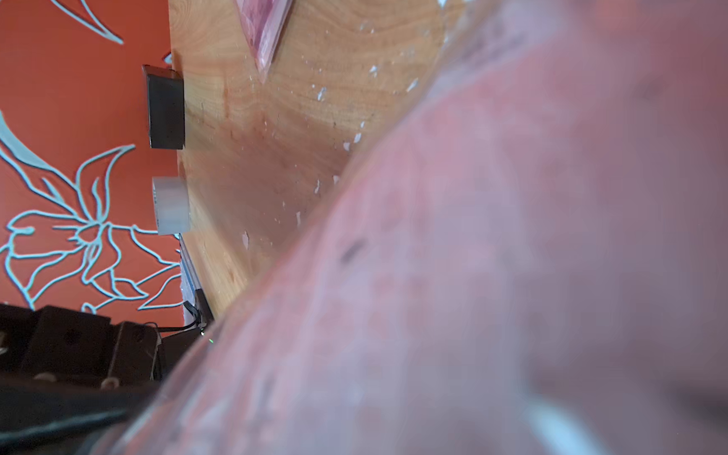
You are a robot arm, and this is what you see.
From the camera's viewpoint, the closer of the spot at [218, 309] and the spot at [116, 354] is the spot at [116, 354].
From where the picture was taken, the spot at [84, 222] is about 493 mm away.
The z-distance from the camera to the spot at [19, 11] is 363 mm.
Along the camera's viewing axis, the spot at [170, 76] is 393 mm out.
Judging by eye, the spot at [80, 71] is 421 mm from the camera.
The spot at [141, 25] has a depth from the camera of 447 mm.
